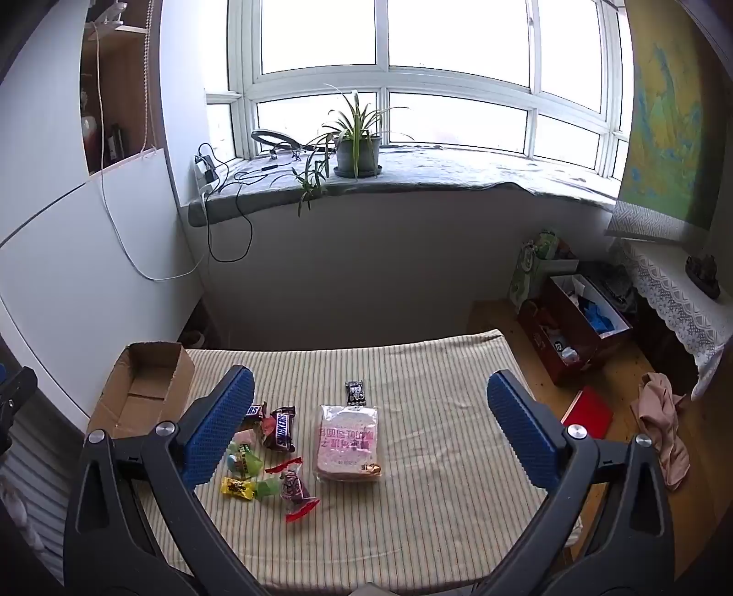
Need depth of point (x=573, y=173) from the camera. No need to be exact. around 46 inches
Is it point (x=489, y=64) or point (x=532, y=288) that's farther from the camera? point (x=489, y=64)
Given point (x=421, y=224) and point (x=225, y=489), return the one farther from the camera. point (x=421, y=224)
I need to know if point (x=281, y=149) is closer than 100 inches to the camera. yes
